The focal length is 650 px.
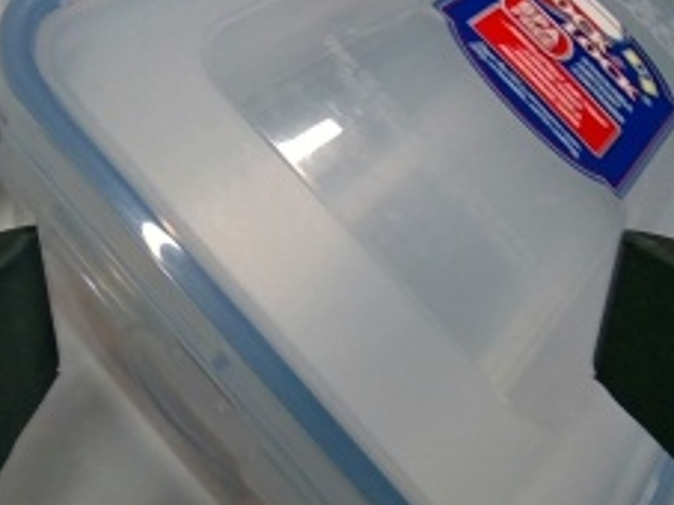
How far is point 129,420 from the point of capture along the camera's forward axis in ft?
0.441

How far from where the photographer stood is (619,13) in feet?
0.543

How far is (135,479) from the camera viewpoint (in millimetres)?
130

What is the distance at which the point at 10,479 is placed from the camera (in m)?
0.119
